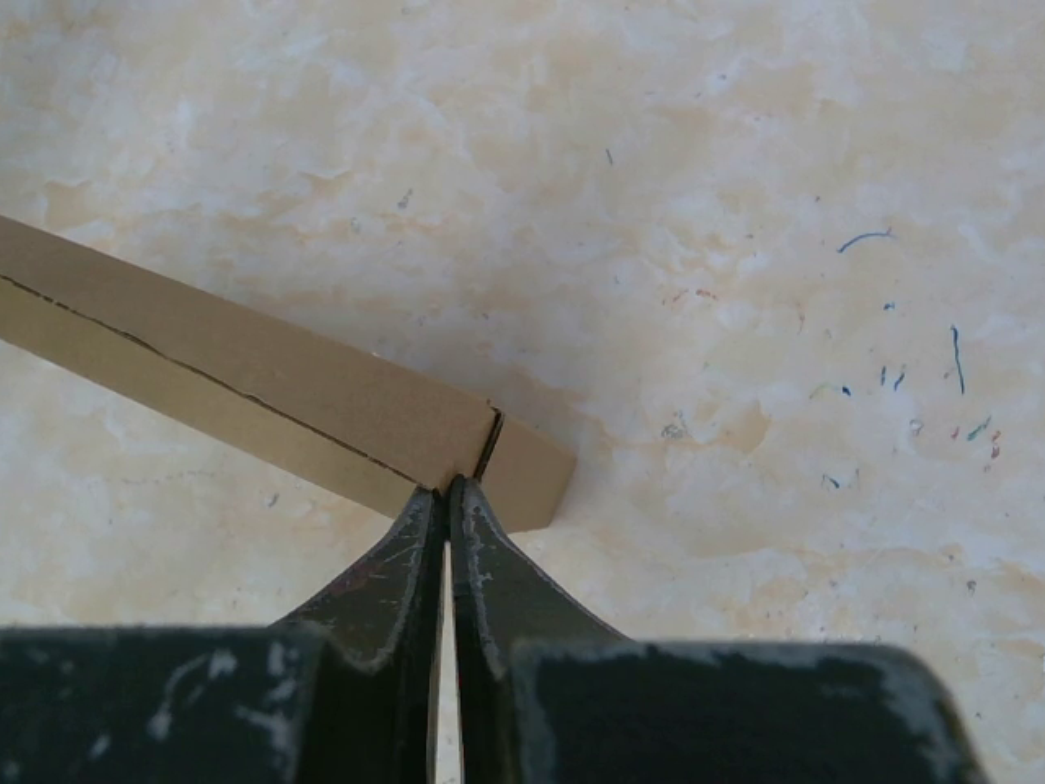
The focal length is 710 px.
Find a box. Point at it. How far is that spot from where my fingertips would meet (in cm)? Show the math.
Where the fingertips would meet: pixel (450, 494), depth ≈ 14.9 cm
Box: pixel (355, 423), depth ≈ 15.2 cm
Ahead = object depth - fingertip depth = 15.2 - 14.9 = 0.3 cm
Right of the fingertips ≈ -2.1 cm
Down from the fingertips ≈ -1.5 cm
Distance = √(ahead² + right² + down²) = √(0.3² + (-2.1)² + (-1.5)²) = 2.6 cm
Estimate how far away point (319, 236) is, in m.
0.325
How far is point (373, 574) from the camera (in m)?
0.094
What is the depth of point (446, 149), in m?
0.316
